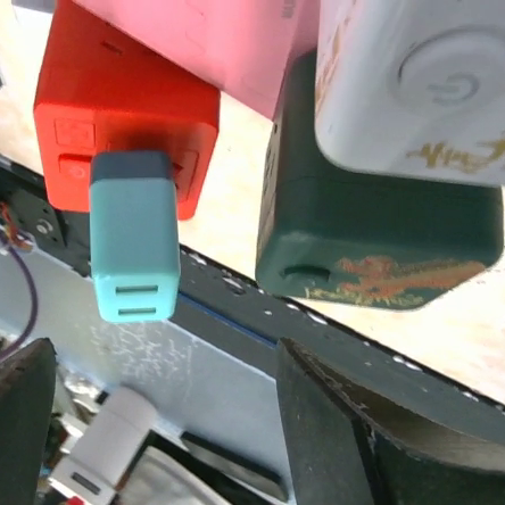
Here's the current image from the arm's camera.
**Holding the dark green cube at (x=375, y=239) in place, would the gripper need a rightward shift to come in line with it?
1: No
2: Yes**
2

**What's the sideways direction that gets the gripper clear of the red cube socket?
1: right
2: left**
1

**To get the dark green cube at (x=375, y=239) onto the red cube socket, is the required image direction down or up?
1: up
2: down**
1

